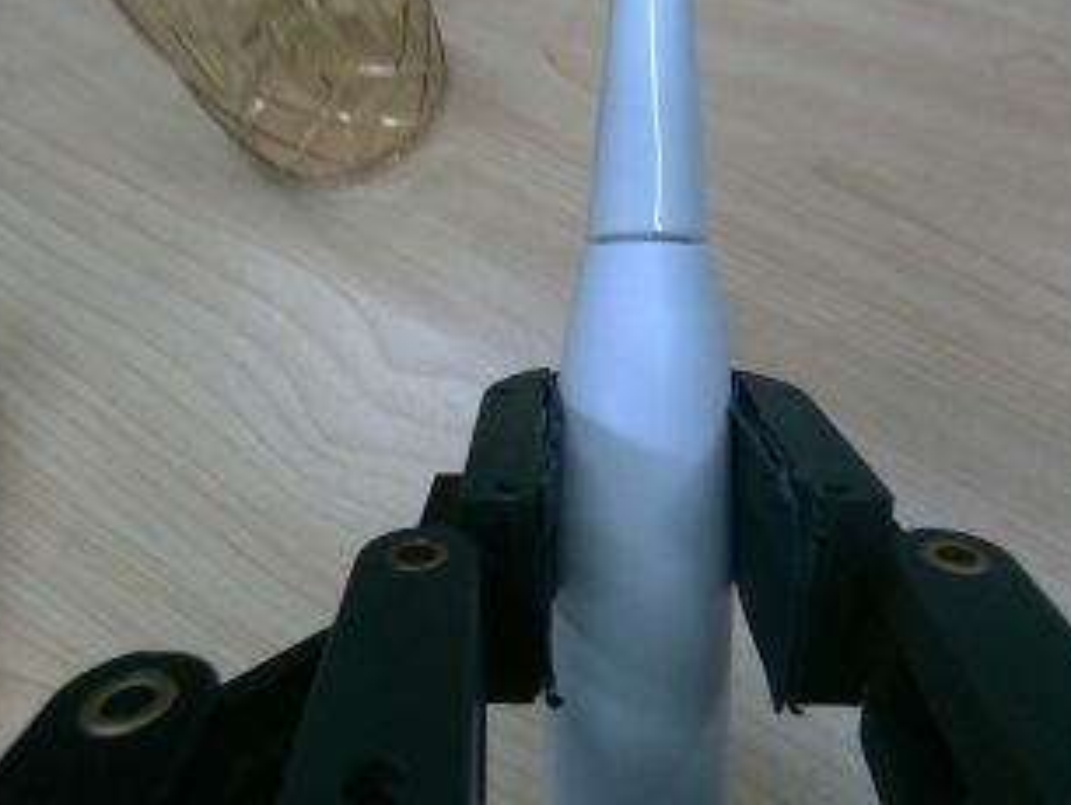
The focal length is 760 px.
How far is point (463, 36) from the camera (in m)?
0.243
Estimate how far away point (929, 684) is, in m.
0.060
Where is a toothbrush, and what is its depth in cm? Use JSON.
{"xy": [642, 614], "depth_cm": 9.1}
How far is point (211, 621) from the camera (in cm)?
18.4
